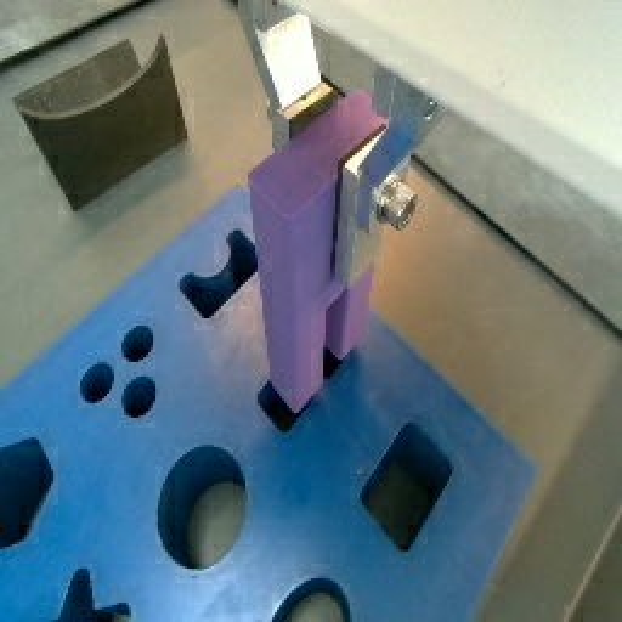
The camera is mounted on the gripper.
Need depth of the block near [317, 244] from the camera.
A: 8.9 inches
B: 5.1 inches
=> B
How far away from the viewer does the board near [292, 487] sit?
A: 3.6 inches
B: 7.2 inches
=> B
How far from the camera would you say the spot at [59, 23] is?
A: 18.0 inches
B: 33.2 inches
=> A
